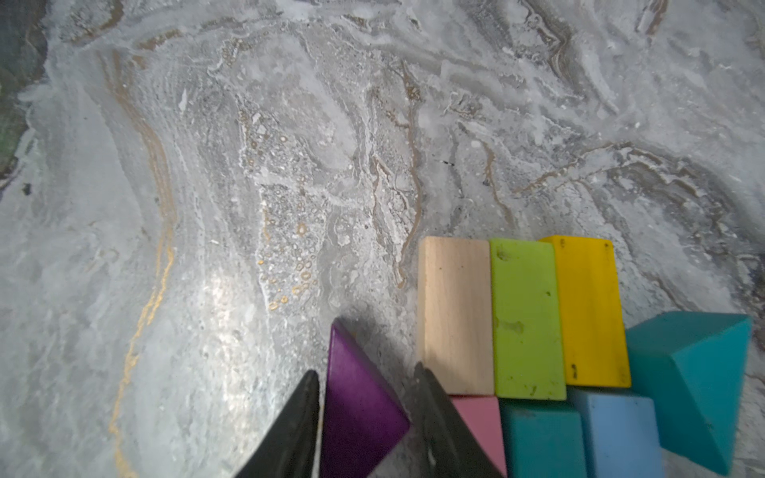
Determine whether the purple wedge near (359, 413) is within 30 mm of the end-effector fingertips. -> Yes
